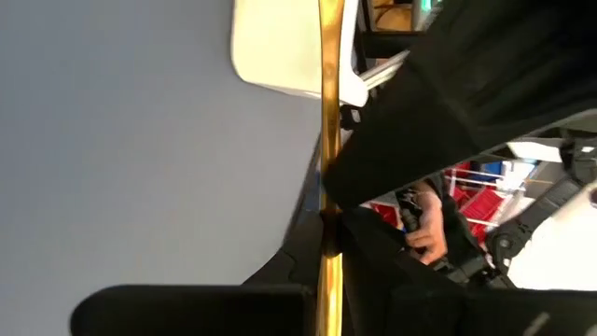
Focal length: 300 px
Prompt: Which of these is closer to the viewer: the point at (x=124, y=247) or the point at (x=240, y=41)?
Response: the point at (x=124, y=247)

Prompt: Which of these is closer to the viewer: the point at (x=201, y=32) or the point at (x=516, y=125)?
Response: the point at (x=516, y=125)

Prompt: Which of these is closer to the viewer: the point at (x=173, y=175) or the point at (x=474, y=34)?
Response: the point at (x=474, y=34)

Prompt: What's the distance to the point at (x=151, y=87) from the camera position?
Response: 184 mm

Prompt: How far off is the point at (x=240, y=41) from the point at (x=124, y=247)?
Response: 171 mm

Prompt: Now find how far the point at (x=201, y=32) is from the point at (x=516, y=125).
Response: 206 mm

